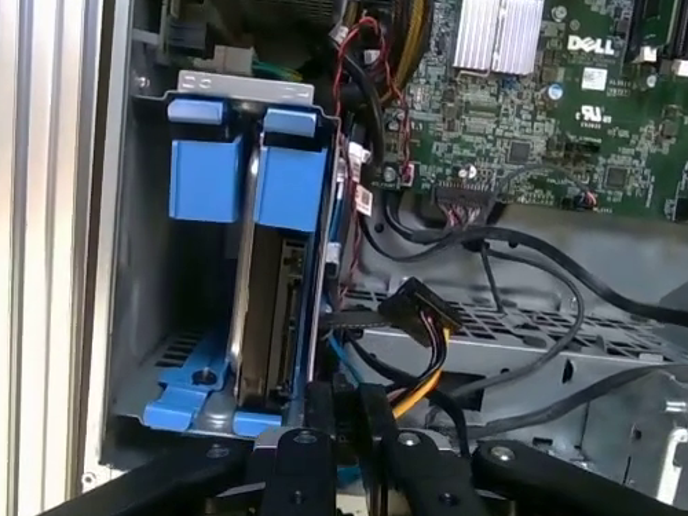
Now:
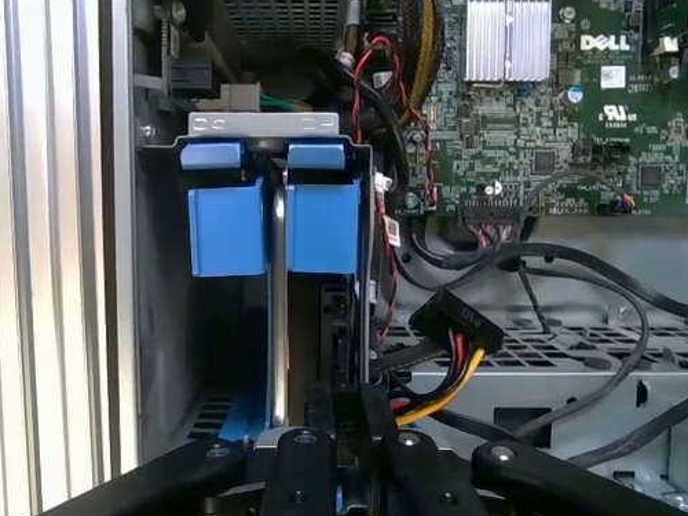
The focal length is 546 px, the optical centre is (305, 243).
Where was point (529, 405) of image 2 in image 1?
[466, 371]
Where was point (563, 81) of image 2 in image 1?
[546, 78]
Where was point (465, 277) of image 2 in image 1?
[431, 251]
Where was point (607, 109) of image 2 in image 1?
[584, 109]
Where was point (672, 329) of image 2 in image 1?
[616, 322]
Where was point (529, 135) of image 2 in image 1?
[508, 125]
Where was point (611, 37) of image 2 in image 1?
[598, 41]
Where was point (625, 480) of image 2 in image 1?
[542, 446]
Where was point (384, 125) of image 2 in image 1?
[365, 101]
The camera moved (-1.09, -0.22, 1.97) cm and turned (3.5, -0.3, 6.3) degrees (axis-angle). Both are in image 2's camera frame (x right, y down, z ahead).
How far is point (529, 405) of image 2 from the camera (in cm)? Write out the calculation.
Same point in image 1: (466, 371)
Lens distortion: small
Corrected for the turn = (466, 371) rotated by (-3.5, 0.3, -6.3) degrees = (487, 388)
Parallax in x = 487 - 529 = -42 px
Pixels from centre = 487 - 305 = 182 px
Depth = (focal length * move right - pixels from centre * move ahead) / parallax = (546 * (-1.09) - 182 * 1.97) / (-42) = (-595.14 - 358.54) / (-42) = -953.68 / (-42) = 22.7 cm
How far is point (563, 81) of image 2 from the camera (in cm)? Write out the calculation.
Same point in image 1: (546, 78)
Lens distortion: small
Corrected for the turn = (546, 78) rotated by (-3.5, 0.3, -6.3) degrees = (528, 88)
Parallax in x = 528 - 563 = -35 px
Pixels from centre = 528 - 305 = 223 px
Depth = (focal length * move right - pixels from centre * move ahead) / parallax = (546 * (-1.09) - 223 * 1.97) / (-35) = (-595.14 - 439.31) / (-35) = -1034.45 / (-35) = 29.6 cm
